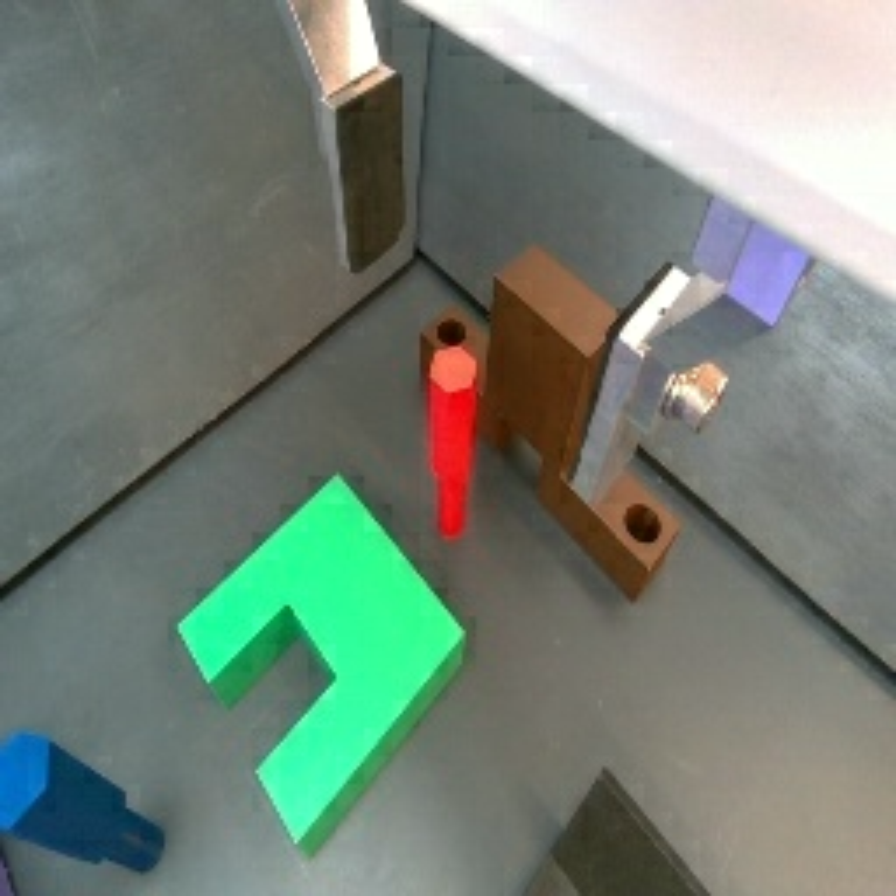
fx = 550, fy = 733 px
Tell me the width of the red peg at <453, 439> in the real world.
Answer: 1.9 centimeters
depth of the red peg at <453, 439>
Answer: 26.3 centimeters
